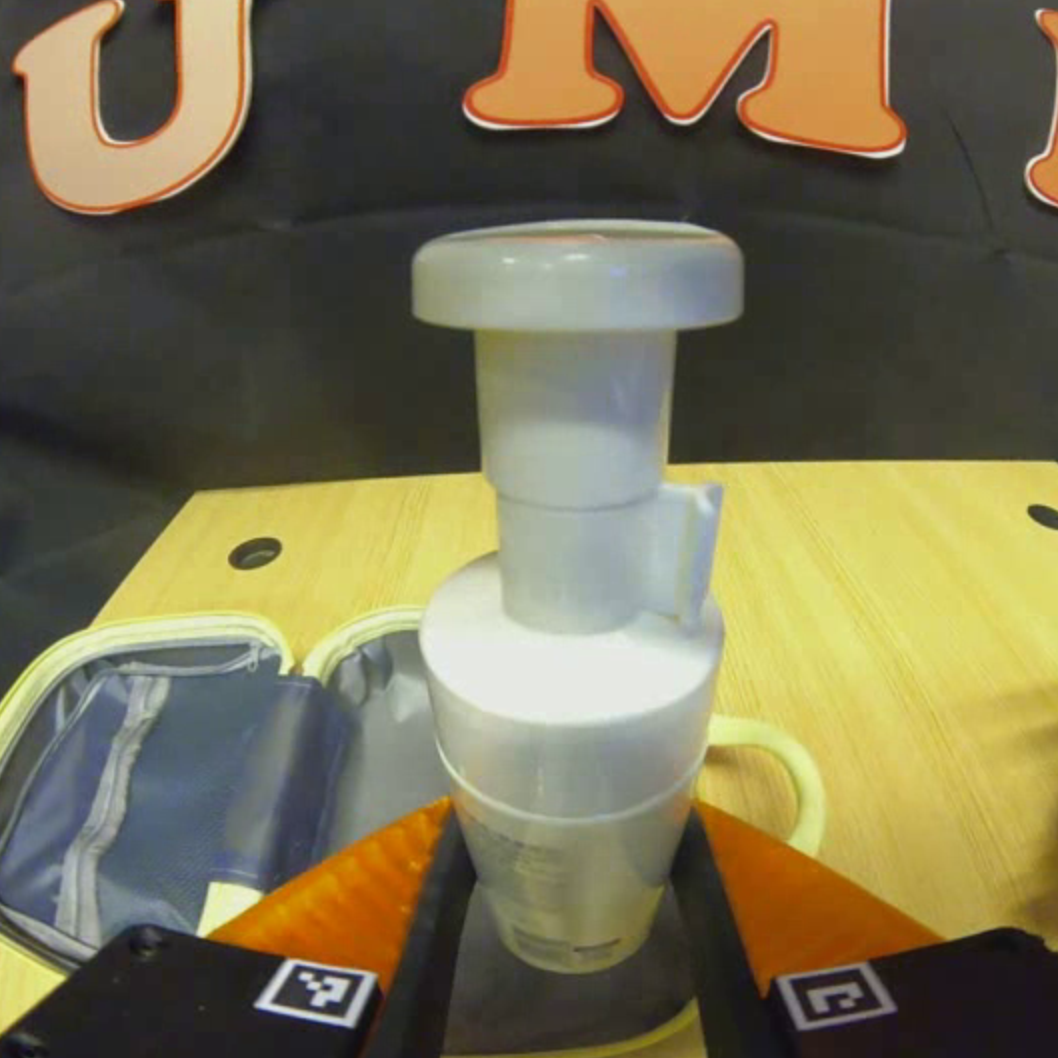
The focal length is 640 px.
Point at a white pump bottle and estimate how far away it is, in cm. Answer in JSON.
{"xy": [573, 623], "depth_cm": 8.7}
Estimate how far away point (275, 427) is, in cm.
62.0
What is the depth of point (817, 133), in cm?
40.4
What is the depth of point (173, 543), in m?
0.617
